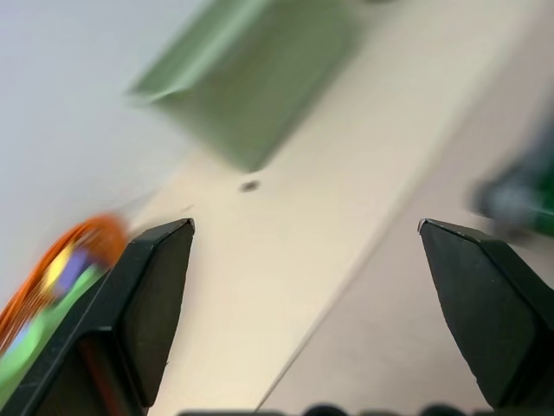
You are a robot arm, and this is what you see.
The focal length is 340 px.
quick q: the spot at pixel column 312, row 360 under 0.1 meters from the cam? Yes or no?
no
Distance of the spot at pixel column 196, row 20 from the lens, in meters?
The camera is 0.443 meters from the spot at pixel column 196, row 20.
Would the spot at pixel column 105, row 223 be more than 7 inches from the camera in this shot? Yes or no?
yes
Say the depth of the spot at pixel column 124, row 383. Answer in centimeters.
About 6.3 centimeters.
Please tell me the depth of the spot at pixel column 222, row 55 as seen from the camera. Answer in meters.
It's about 0.303 meters away.
